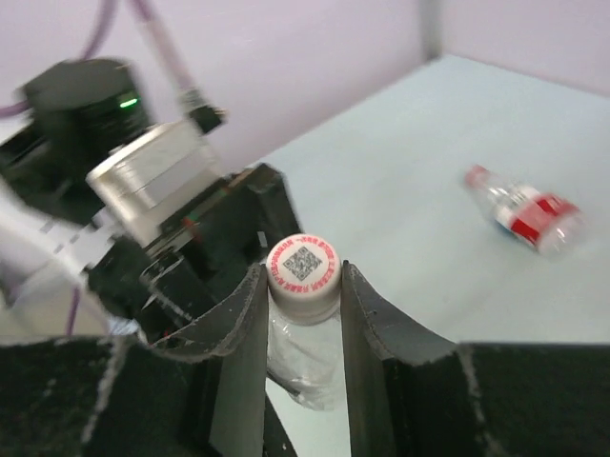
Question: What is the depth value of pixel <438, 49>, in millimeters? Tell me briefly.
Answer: Depth: 872 millimetres.

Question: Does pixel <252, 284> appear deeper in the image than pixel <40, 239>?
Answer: no

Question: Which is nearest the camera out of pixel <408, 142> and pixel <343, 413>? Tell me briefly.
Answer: Pixel <343, 413>, by the look of it.

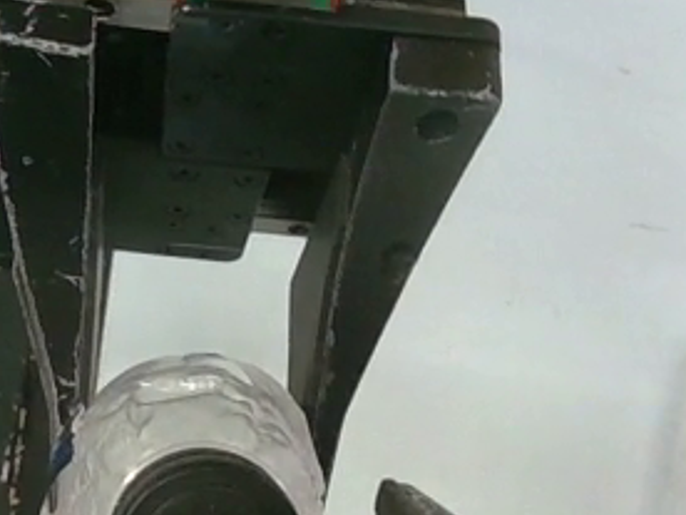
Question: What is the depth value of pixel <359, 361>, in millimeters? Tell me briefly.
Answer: Depth: 218 millimetres.

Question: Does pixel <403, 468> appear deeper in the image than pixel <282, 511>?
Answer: yes

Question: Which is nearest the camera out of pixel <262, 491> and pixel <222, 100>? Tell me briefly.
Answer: Pixel <262, 491>, by the look of it.

